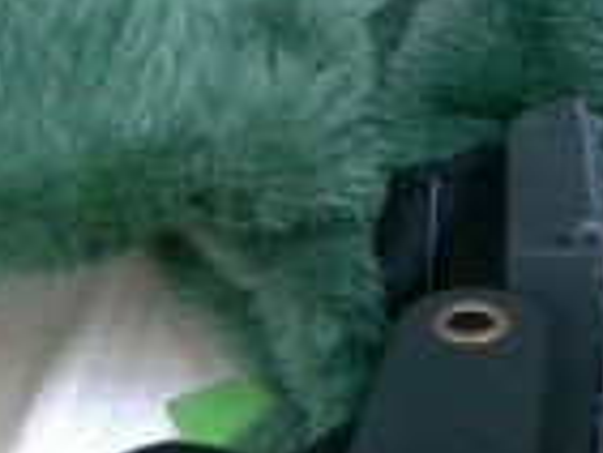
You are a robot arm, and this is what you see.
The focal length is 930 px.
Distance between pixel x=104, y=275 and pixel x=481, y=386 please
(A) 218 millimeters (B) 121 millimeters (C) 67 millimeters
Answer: (C) 67 millimeters
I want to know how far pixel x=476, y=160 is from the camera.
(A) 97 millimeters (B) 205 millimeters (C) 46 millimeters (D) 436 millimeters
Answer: (A) 97 millimeters
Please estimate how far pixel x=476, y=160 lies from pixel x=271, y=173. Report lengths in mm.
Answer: 22 millimeters
